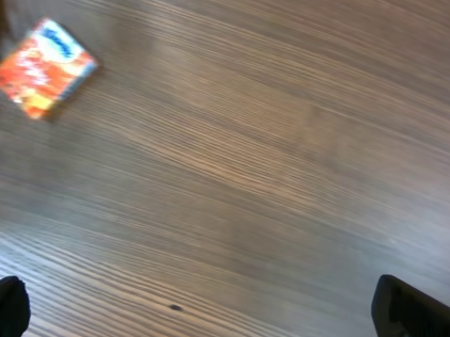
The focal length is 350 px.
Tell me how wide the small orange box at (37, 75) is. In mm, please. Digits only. 75
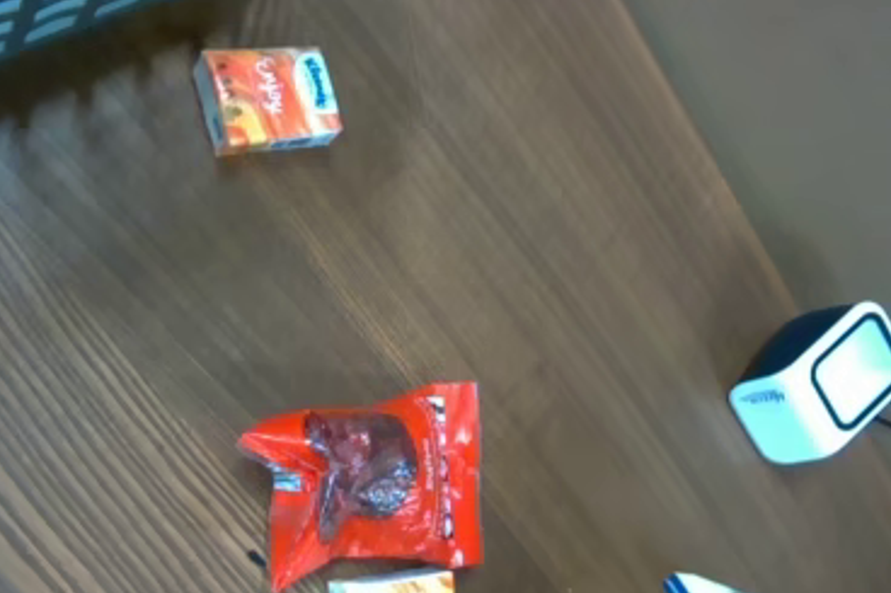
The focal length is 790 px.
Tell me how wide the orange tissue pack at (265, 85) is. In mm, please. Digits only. 75
